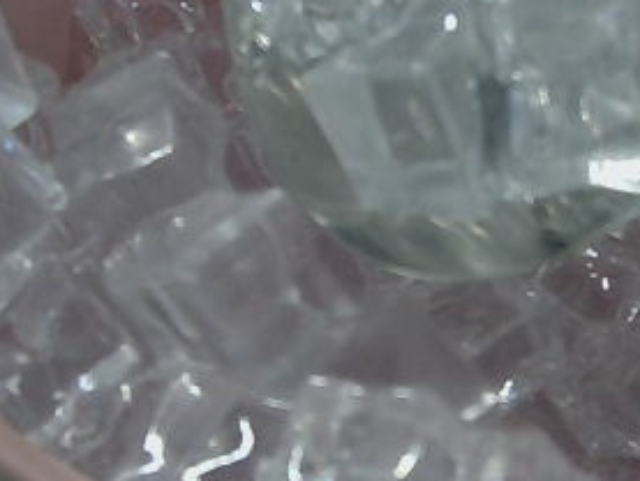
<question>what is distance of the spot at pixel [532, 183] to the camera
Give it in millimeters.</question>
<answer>126 mm</answer>
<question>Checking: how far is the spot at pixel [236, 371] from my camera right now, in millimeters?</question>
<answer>151 mm</answer>
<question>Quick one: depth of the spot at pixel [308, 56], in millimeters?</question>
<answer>135 mm</answer>
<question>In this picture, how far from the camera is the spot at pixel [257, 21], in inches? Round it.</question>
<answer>6 in</answer>
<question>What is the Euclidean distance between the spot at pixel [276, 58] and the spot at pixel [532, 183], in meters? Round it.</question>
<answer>0.04 m</answer>
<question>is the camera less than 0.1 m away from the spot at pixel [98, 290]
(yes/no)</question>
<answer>no</answer>
